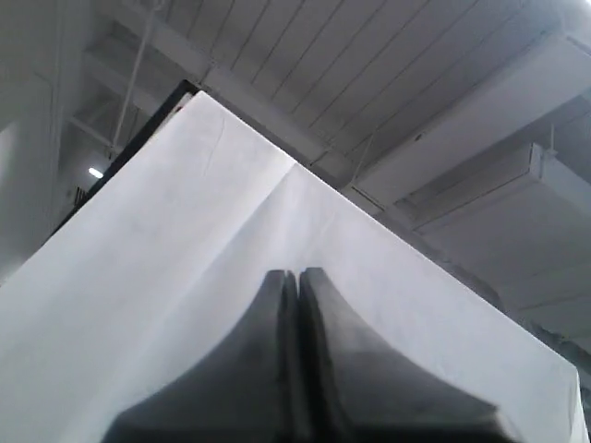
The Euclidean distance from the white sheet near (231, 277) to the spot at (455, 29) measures 2.64 m.
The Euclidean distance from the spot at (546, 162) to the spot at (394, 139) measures 1.13 m.
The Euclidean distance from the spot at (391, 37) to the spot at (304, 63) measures 0.76 m.
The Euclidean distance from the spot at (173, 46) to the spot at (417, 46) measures 2.01 m.
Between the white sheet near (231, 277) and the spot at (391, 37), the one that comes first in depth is the white sheet near (231, 277).
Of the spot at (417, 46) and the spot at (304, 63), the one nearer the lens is the spot at (417, 46).
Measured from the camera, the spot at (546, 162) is 3.11 m away.
